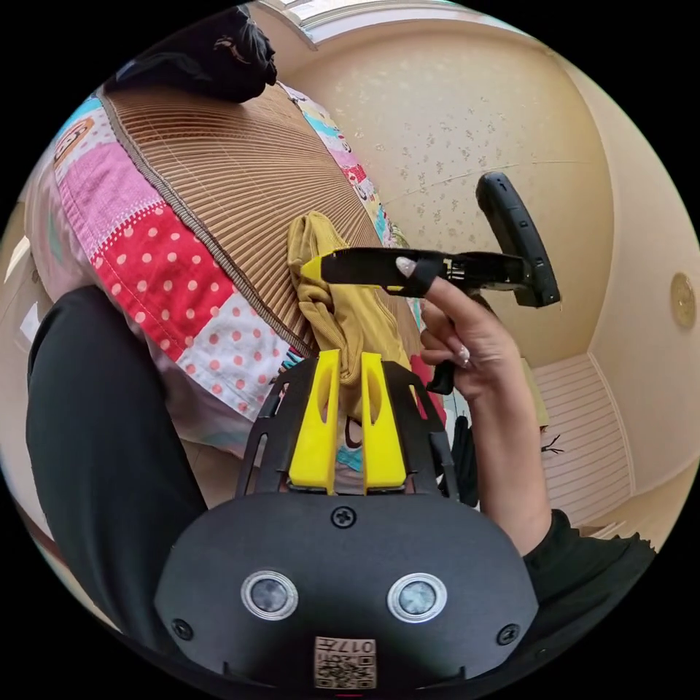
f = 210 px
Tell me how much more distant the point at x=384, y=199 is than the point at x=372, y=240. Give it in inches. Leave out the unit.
23.0
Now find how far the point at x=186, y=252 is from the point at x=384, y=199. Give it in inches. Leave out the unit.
69.0
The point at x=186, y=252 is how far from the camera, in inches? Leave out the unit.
5.0
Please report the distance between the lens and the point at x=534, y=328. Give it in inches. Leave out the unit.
80.0
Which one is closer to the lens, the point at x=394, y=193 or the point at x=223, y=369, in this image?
point at x=223, y=369
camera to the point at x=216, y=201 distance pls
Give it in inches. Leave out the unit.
6.2
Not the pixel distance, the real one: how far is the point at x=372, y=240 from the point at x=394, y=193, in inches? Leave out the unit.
39.5
